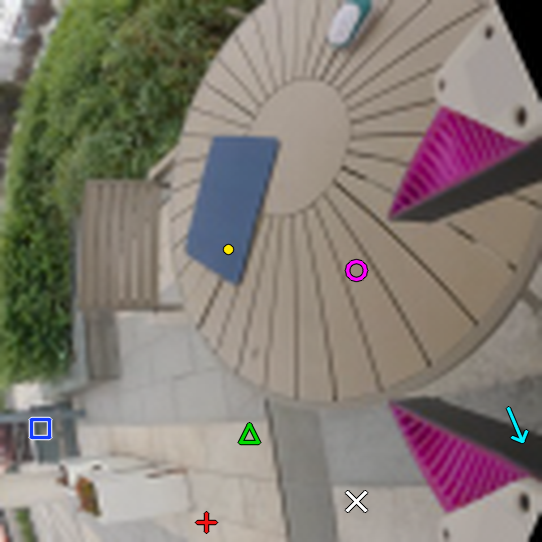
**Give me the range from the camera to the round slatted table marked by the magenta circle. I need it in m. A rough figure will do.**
0.5m

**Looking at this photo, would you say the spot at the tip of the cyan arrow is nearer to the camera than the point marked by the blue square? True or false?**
True

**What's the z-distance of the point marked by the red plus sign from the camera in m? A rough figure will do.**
1.9m

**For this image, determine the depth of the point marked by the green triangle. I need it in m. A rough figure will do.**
1.7m

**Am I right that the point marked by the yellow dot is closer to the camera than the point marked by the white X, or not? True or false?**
True

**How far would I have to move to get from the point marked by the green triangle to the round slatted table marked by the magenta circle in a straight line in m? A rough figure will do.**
1.5m

